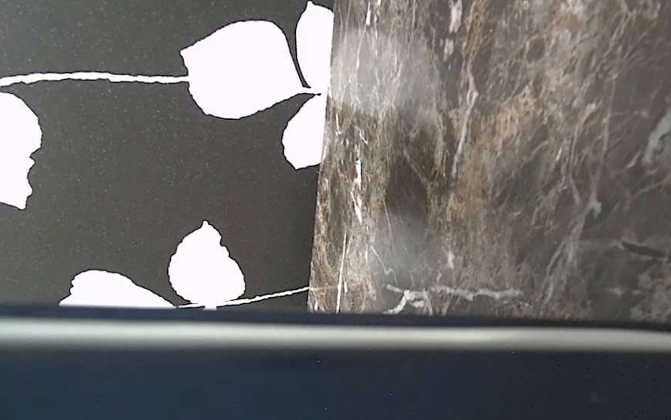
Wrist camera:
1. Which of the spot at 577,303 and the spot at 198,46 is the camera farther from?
The spot at 198,46
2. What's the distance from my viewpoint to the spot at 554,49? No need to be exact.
0.19 m
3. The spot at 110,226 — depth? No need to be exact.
0.52 m
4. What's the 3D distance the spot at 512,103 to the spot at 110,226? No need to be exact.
0.41 m
